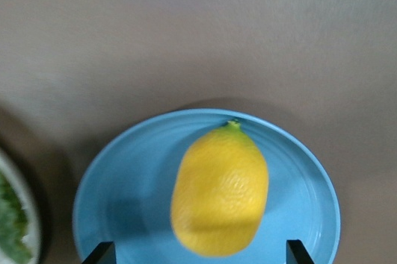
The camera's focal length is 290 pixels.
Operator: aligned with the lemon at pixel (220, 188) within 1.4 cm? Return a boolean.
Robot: false
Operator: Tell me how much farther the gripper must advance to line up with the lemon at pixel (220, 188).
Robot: about 0.5 cm
